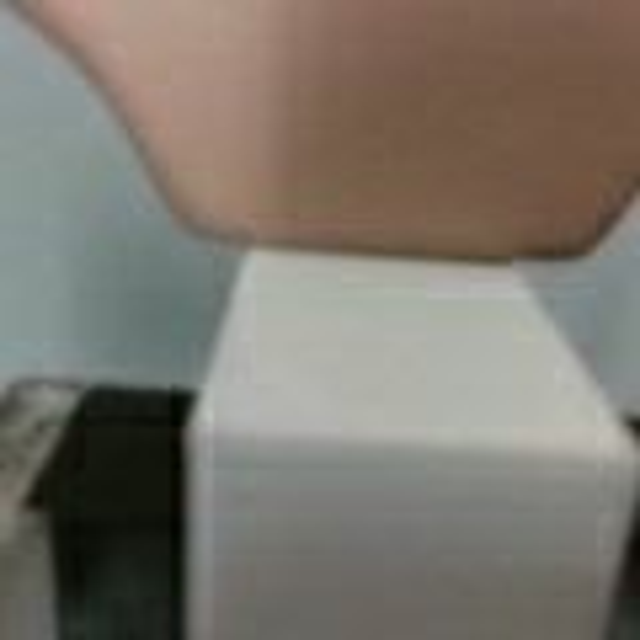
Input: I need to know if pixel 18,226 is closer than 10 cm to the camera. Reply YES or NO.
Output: NO
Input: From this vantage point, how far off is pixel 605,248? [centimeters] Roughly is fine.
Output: About 20 cm
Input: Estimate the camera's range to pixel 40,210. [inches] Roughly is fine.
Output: About 8 in
